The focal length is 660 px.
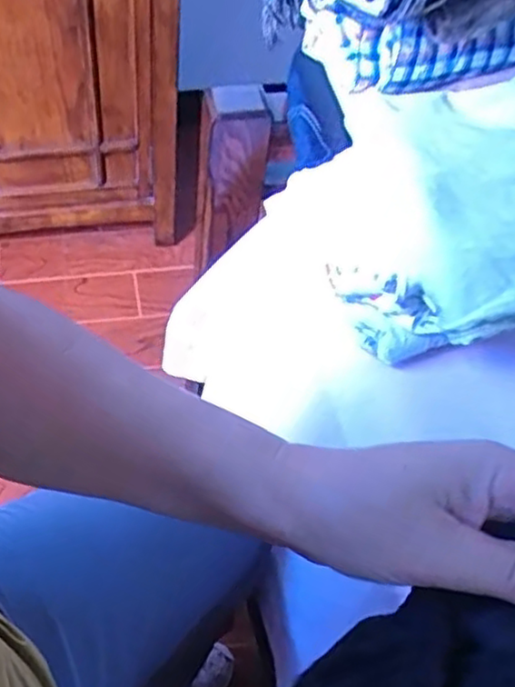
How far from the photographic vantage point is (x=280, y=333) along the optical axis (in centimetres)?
77.1

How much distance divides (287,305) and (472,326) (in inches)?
9.87

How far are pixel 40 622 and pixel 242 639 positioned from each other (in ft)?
1.951

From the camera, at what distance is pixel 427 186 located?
0.569 metres

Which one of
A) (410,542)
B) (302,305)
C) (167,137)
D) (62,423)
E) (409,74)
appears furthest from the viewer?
(167,137)

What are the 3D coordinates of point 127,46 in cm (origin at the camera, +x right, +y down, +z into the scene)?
(-25.5, -53.2, 133.3)

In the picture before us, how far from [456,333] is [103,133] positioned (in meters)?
1.091

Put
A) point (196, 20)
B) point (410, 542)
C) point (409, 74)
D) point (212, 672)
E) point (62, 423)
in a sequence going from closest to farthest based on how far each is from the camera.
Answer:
point (410, 542) < point (62, 423) < point (409, 74) < point (212, 672) < point (196, 20)

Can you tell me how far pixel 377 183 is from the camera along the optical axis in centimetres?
60.1

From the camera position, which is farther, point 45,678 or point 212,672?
point 212,672

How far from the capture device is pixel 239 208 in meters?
0.876

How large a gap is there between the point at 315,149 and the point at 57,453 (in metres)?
0.559

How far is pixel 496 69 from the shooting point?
2.117ft

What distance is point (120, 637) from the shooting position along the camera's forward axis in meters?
0.448

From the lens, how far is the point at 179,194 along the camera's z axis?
1544 mm

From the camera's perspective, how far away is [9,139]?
4.503 ft

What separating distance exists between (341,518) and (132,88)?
1.300 meters

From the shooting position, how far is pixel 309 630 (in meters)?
0.613

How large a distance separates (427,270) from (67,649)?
1.276ft

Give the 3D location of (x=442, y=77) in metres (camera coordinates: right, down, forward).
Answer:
(0.142, -0.204, 0.625)

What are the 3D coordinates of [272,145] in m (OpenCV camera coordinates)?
(0.008, -0.221, 0.854)

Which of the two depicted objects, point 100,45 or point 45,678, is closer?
point 45,678

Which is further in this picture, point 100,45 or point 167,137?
point 167,137
